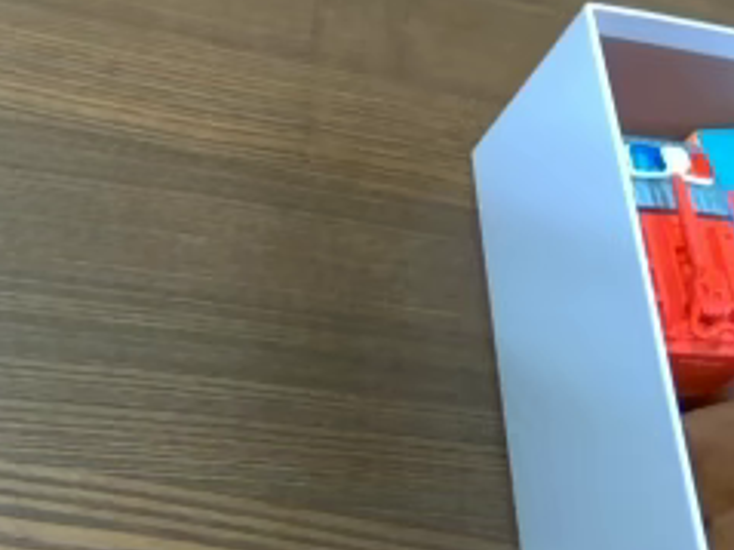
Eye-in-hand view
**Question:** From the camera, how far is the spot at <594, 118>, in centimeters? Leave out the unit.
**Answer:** 29.9

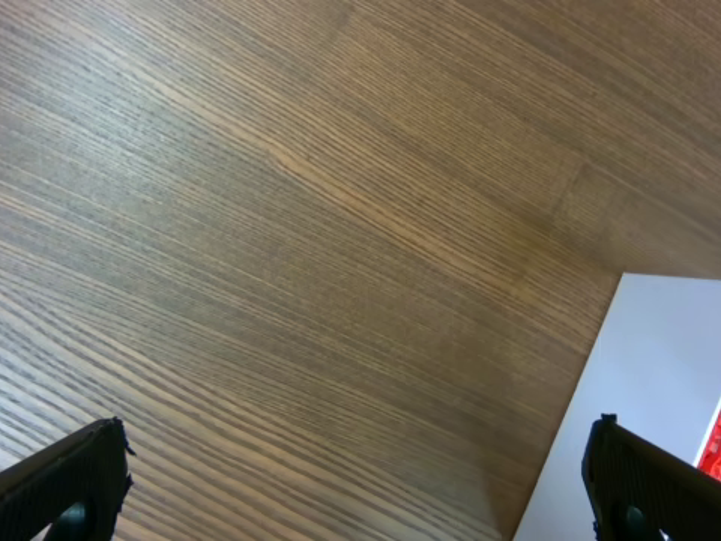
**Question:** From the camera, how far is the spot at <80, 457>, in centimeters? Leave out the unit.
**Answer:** 7.9

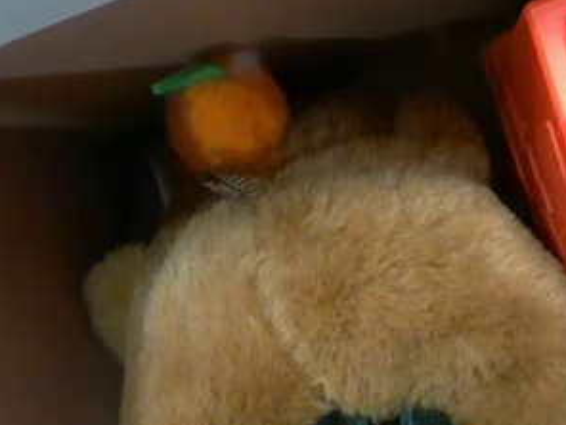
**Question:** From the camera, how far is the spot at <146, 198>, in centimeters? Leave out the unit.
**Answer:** 14.8

